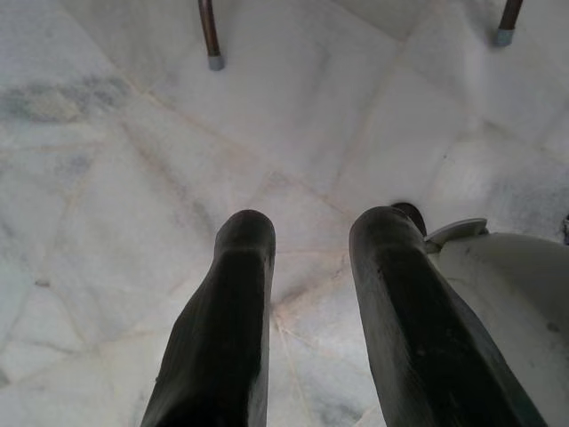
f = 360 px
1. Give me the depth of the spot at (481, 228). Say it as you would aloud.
sixteen inches
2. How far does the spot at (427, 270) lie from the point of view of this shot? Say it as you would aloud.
three inches
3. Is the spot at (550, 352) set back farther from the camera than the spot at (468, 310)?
yes
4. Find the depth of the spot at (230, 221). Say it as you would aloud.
four inches
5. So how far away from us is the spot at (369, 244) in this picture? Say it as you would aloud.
three inches
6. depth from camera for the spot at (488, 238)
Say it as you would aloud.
ten inches
